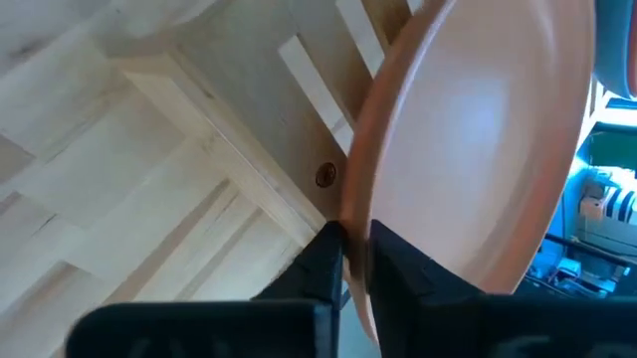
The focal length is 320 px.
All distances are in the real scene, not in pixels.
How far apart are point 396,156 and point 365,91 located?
0.101 ft

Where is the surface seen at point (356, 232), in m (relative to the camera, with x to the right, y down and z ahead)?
(0.010, 0.016, 0.097)

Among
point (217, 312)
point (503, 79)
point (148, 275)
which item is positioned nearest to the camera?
point (217, 312)

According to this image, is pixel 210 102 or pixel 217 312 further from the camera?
pixel 210 102

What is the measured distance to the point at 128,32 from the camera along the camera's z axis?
200mm

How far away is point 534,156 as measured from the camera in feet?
0.663

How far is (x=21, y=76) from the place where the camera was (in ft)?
0.578

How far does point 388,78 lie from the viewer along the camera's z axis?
9.4 centimetres

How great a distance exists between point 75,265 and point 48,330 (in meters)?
0.049

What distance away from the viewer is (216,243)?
10.95 inches

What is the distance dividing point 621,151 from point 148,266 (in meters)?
4.041

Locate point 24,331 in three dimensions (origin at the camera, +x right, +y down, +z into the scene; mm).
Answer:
(-197, 100, 210)

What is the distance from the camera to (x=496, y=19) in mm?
137

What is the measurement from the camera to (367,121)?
0.096 meters

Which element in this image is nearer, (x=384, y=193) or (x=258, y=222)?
(x=384, y=193)

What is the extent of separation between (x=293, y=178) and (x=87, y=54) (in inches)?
6.98

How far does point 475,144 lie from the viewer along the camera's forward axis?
16.3 centimetres

